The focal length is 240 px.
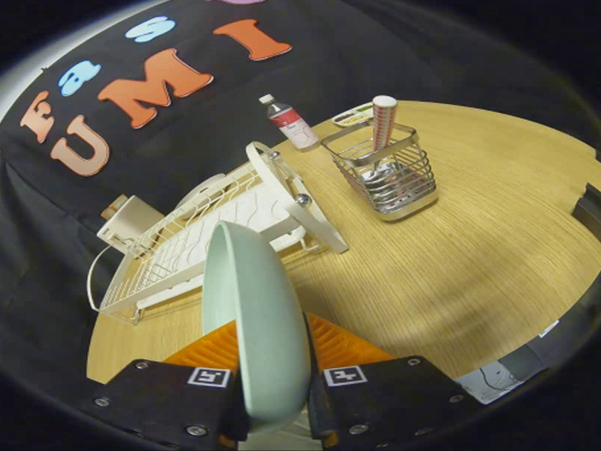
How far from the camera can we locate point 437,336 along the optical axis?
0.13 meters

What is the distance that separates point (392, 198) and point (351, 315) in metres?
0.13

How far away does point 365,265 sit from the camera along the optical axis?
0.713ft

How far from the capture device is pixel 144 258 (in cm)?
53.1

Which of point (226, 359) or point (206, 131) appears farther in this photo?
point (206, 131)

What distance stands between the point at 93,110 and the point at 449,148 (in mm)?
971

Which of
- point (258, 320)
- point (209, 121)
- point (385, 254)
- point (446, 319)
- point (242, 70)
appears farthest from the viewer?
point (209, 121)

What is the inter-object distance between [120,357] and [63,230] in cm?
84.2

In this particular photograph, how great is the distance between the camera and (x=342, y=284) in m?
0.21

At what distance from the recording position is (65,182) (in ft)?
2.03

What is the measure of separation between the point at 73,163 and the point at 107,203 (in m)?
0.25

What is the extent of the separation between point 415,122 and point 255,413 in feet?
1.61

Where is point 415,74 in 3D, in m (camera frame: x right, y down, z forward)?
(0.432, -0.609, 0.625)

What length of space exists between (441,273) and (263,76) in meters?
0.72

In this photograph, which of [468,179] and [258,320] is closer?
[258,320]

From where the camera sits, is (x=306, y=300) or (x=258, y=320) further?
(x=306, y=300)

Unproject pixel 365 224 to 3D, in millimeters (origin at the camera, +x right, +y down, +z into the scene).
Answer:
(71, -2, 256)

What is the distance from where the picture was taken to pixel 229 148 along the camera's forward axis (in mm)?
724

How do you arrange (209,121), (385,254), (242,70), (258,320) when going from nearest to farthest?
(258,320) < (385,254) < (242,70) < (209,121)

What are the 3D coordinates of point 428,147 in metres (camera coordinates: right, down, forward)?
(0.188, -0.129, 0.302)

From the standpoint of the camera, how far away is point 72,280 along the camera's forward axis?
652 mm

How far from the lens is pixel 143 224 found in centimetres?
60.5

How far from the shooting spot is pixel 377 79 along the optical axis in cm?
63.9
